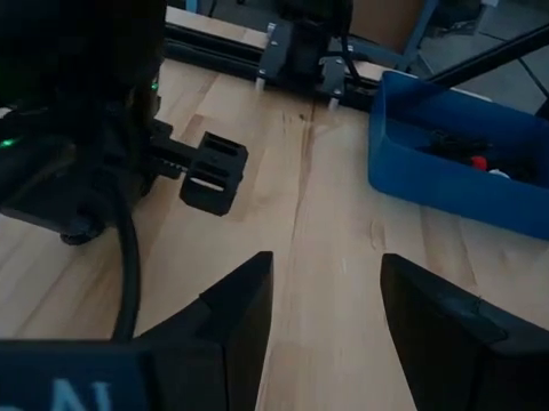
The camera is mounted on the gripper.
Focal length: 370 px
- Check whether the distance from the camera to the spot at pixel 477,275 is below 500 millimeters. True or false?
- True
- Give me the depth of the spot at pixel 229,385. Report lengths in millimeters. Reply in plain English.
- The depth of the spot at pixel 229,385 is 62 millimeters.
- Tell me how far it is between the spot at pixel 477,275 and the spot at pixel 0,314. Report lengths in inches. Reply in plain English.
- The estimated distance from the spot at pixel 0,314 to the spot at pixel 477,275 is 15.5 inches.
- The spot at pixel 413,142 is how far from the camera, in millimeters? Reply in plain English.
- The depth of the spot at pixel 413,142 is 500 millimeters.
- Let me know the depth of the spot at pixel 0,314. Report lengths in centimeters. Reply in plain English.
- The distance from the camera to the spot at pixel 0,314 is 24.9 centimeters.
